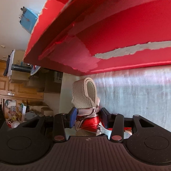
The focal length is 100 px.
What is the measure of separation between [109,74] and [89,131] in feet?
0.34

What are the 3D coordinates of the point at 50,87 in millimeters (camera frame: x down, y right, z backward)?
(30, -467, -1249)

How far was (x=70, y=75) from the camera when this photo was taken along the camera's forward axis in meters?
0.27

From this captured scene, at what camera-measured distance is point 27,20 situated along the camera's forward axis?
1.971 ft

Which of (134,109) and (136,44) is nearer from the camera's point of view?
(136,44)

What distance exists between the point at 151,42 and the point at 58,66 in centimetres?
14.0

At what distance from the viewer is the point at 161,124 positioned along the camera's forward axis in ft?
0.32

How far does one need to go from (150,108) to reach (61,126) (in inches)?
4.70

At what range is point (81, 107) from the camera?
0.453 ft

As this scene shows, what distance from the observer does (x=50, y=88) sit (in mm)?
1251

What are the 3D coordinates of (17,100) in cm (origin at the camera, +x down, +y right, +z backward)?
(36.5, -171.6, -200.6)

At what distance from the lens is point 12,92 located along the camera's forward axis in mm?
1927

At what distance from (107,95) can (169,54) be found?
12.3 centimetres

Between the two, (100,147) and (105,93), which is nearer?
(100,147)

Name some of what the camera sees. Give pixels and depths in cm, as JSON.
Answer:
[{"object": "strap", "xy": [83, 94], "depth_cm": 13.6}, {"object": "scarf", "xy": [89, 122], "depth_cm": 13.0}]

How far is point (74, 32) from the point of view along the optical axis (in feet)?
0.23

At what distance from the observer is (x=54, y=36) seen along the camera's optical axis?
0.07m

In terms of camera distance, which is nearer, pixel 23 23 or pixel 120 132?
pixel 120 132
